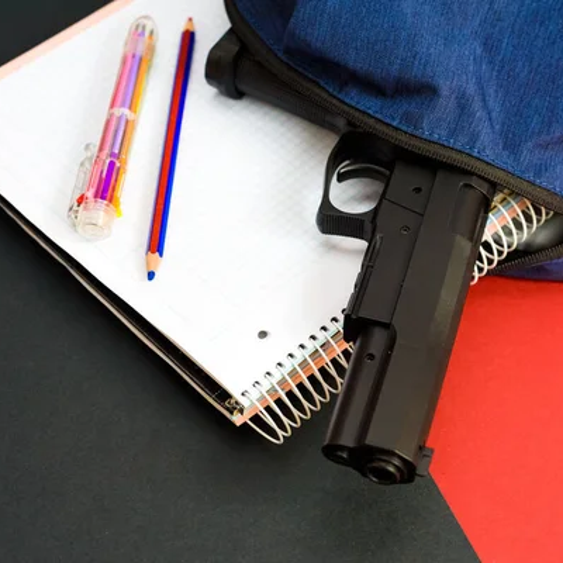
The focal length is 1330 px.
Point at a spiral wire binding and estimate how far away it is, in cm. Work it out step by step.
Position in the image: (327, 376)
Edge pixels: (248, 424), (535, 204)
Span in the image = sqrt((535 - 248)**2 + (424 - 204)**2) = 362 px
Actual span ~ 21.0 cm
Distance from the camera = focal length * actual span / span in the image = 1330 * 21.0 / 362 = 77.2 cm
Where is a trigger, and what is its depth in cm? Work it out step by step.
Position in the image: (361, 172)
Edge pixels: (337, 171), (389, 173)
Span in the image = sqrt((389 - 337)**2 + (173 - 171)**2) = 52 px
Actual span ~ 3.1 cm
Distance from the camera = focal length * actual span / span in the image = 1330 * 3.1 / 52 = 79.3 cm
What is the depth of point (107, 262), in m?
0.779
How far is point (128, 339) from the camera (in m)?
0.788
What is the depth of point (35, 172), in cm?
81.4
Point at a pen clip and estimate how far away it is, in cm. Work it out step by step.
Position in the image: (80, 183)
Edge pixels: (71, 224), (92, 144)
Span in the image = sqrt((92 - 71)**2 + (224 - 144)**2) = 83 px
Actual span ~ 5.0 cm
Distance from the camera = focal length * actual span / span in the image = 1330 * 5.0 / 83 = 80.1 cm
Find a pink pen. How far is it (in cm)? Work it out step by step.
Position in the image: (114, 140)
Edge pixels: (86, 235), (148, 19)
Span in the image = sqrt((148 - 86)**2 + (235 - 19)**2) = 225 px
Actual span ~ 13.6 cm
Distance from the camera = focal length * actual span / span in the image = 1330 * 13.6 / 225 = 80.4 cm
